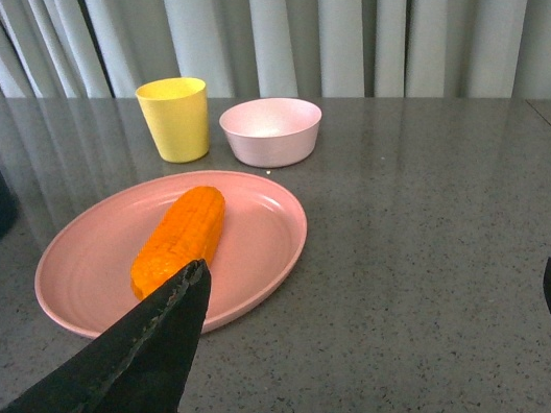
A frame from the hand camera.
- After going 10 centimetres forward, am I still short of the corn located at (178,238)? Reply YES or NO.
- YES.
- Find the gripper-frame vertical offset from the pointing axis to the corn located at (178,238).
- 11.6 centimetres down.
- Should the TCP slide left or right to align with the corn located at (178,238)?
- Left.
